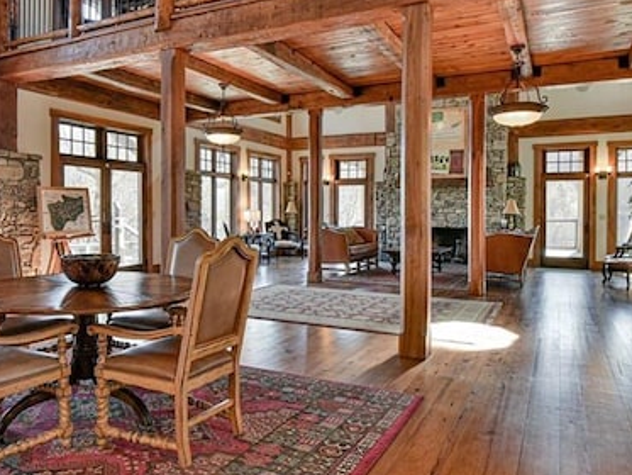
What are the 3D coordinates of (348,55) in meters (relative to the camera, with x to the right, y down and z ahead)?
(0.37, -2.17, 6.02)

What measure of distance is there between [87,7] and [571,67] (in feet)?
22.2

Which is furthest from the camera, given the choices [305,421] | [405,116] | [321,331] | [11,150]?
[11,150]

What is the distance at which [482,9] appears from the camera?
4635 mm

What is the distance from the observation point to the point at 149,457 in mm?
2483

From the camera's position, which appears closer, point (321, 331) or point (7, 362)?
point (7, 362)

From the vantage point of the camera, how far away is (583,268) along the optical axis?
1087cm

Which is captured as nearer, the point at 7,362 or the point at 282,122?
the point at 7,362

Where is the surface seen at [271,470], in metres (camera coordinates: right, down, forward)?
(-0.21, 1.05, 2.39)

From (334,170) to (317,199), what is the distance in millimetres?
4924

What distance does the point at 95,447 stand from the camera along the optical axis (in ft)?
8.42

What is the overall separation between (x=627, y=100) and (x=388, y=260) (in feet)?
18.7

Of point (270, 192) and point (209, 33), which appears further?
point (270, 192)

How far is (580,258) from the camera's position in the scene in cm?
1092

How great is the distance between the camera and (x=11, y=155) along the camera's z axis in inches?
251

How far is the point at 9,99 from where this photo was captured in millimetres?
6442

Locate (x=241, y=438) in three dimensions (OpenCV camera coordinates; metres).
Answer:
(-0.39, 1.04, 2.71)

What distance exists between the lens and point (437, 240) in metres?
11.0

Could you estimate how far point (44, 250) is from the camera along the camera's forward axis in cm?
673

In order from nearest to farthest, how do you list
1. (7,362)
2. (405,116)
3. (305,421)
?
1. (7,362)
2. (305,421)
3. (405,116)

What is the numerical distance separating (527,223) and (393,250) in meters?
3.55

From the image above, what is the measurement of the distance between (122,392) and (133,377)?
52 cm

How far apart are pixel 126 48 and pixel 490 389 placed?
4.67 m
